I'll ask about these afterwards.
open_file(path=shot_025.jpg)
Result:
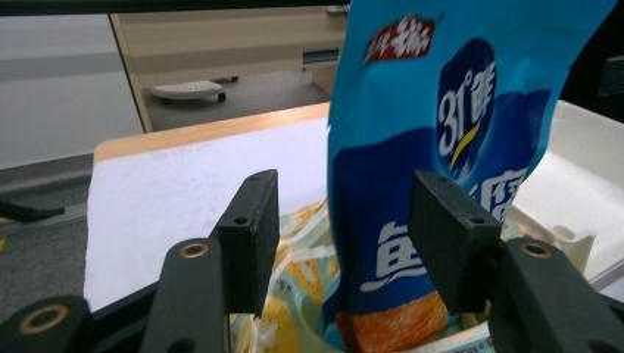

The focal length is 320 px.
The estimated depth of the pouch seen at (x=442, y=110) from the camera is 0.136 m.
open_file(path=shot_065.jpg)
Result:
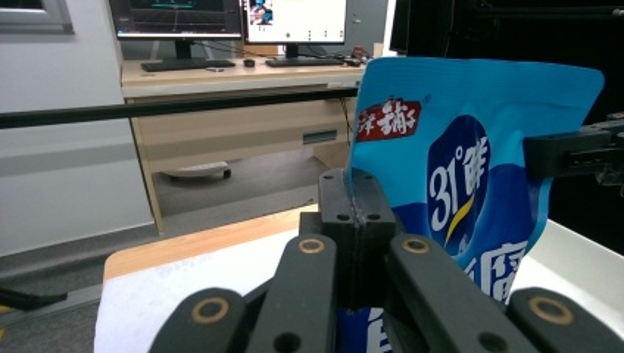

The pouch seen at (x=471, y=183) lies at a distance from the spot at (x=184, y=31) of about 1.766 m.
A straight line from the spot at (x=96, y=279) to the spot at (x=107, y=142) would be 0.556 m long.
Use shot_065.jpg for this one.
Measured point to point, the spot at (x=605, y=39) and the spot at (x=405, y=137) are 1.391 m apart.
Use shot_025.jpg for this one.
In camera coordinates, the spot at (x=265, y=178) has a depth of 0.097 m.
